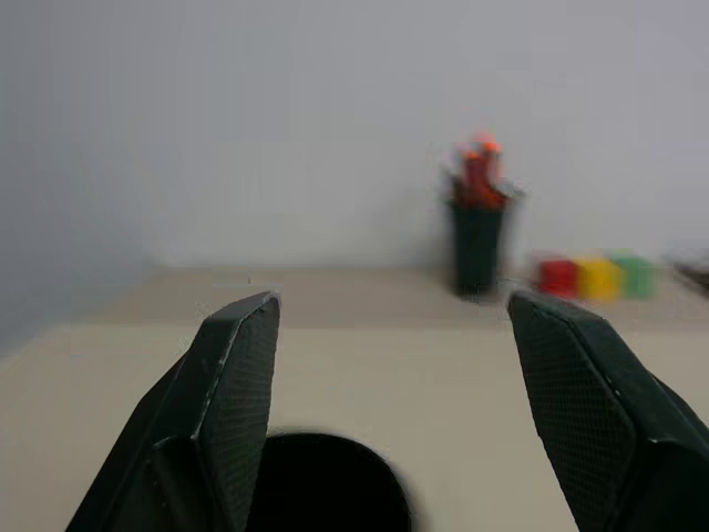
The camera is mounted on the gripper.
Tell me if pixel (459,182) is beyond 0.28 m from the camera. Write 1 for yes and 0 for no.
1

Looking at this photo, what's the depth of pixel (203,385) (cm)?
The camera is 6 cm from pixel (203,385).

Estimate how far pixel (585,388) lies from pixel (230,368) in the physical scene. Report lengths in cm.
It's about 6 cm.

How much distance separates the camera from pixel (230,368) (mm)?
Its depth is about 69 mm.

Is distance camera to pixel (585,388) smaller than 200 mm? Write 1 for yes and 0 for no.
1

